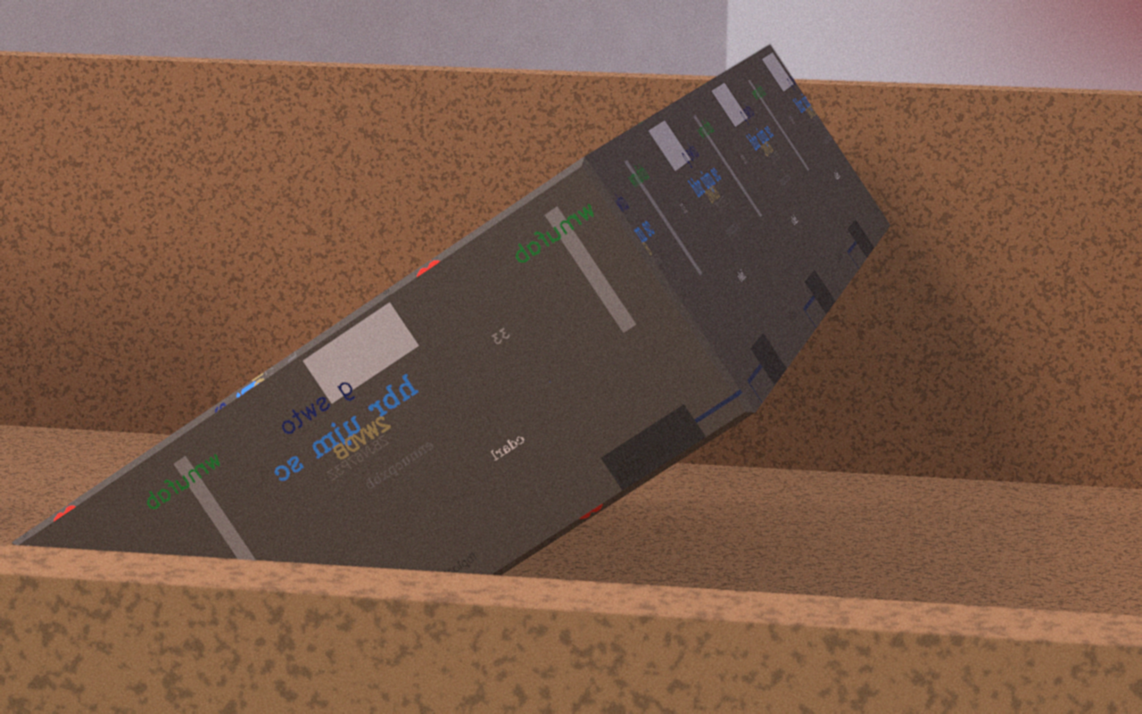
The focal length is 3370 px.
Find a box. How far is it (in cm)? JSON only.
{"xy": [524, 357], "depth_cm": 41.1}
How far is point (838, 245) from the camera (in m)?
0.520
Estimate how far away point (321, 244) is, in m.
0.638
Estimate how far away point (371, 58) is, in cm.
493.0
